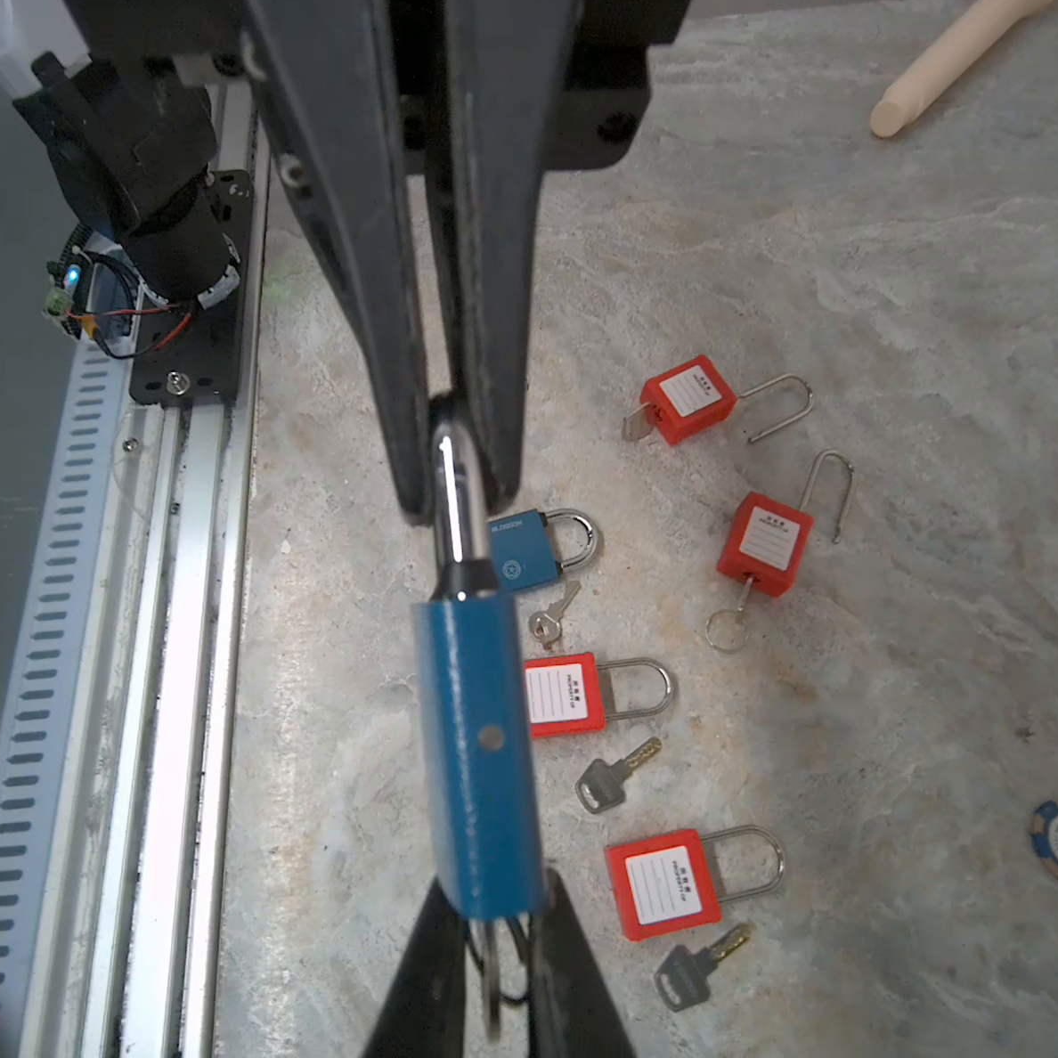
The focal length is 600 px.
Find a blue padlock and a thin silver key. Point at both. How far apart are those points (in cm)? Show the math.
Blue padlock: at (522, 551), depth ≈ 35.3 cm
Thin silver key: at (545, 622), depth ≈ 35.1 cm
Difference in the image plane ≈ 4.1 cm
Depth difference = 35.3 - 35.1 = 0.2 cm
Straight-line distance = √(difference in the image plane² + depth difference²) = √(4.1² + 0.2²) = 4.1 cm
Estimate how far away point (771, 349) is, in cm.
41.5
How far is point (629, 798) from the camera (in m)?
0.32
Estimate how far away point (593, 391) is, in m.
0.41
